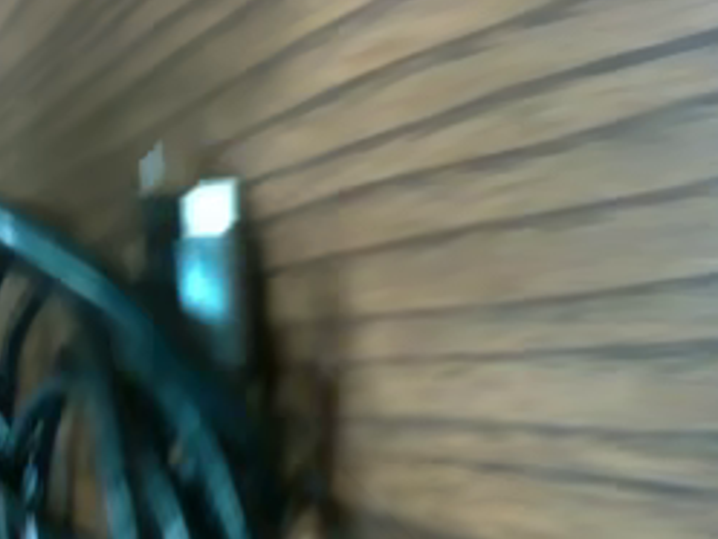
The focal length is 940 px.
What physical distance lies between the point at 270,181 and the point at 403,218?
28 millimetres

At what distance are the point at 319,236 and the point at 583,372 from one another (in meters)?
0.046

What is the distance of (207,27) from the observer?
149 mm

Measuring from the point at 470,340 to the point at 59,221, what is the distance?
0.370ft

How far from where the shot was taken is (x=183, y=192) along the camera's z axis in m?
0.158

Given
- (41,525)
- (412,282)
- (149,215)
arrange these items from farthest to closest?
1. (41,525)
2. (149,215)
3. (412,282)

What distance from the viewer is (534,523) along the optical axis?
10.9 centimetres

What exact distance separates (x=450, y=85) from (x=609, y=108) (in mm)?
22

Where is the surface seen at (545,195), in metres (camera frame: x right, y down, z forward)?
(0.020, -0.008, 0.104)

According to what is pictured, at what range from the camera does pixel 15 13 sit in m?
0.201

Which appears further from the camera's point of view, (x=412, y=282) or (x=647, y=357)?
(x=412, y=282)

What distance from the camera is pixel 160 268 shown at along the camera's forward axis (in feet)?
0.526

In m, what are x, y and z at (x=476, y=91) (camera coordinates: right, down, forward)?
(0.013, -0.020, 0.110)

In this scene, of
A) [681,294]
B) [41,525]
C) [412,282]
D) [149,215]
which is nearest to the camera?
[681,294]

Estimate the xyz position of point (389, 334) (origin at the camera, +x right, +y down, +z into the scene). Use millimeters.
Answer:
(4, 9, 124)

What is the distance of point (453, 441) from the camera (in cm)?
11.7

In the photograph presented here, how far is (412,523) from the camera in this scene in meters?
0.124

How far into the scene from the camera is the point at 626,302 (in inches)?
3.83

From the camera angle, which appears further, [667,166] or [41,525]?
[41,525]

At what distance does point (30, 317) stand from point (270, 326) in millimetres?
78

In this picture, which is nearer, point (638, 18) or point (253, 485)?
point (638, 18)

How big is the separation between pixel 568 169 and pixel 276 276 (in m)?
0.054

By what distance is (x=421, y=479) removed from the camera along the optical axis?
0.402ft
